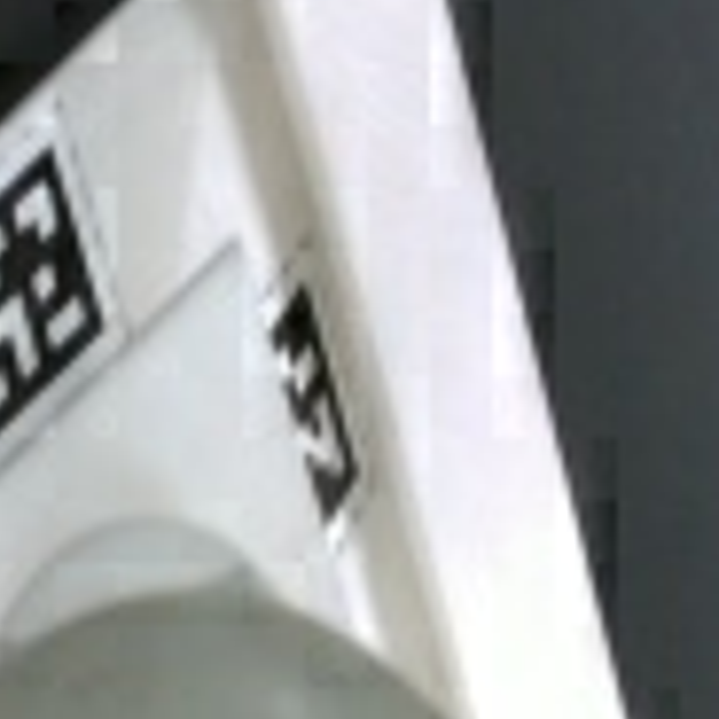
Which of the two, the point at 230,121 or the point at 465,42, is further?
the point at 465,42

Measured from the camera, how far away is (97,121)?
0.587 feet

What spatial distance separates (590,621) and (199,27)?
0.076 meters

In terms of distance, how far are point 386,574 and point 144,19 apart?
0.062m

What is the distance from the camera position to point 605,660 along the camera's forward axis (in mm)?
189

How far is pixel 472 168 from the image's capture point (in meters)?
0.175

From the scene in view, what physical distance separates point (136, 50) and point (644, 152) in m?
0.087

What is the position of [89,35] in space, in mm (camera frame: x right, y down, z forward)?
(-42, -28, 190)

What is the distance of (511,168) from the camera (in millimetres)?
210

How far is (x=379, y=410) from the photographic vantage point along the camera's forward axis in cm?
18.0

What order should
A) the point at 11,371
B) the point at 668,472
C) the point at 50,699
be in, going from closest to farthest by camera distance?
the point at 50,699, the point at 11,371, the point at 668,472

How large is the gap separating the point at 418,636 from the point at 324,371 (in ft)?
0.097

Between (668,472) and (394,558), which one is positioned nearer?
(394,558)

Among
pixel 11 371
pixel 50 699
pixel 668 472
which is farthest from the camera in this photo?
pixel 668 472

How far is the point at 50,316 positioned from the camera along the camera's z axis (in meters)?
0.173

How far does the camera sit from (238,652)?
0.077 m

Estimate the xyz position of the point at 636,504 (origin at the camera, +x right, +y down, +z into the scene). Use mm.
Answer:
(48, 14, 222)

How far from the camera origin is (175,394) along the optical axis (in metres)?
0.136

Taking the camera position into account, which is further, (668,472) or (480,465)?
(668,472)

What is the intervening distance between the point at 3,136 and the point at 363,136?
0.054 meters

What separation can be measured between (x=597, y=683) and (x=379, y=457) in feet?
0.123

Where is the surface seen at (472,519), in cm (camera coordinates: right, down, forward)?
(1.6, 1.3, 18.1)

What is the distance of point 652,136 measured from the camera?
0.707 feet
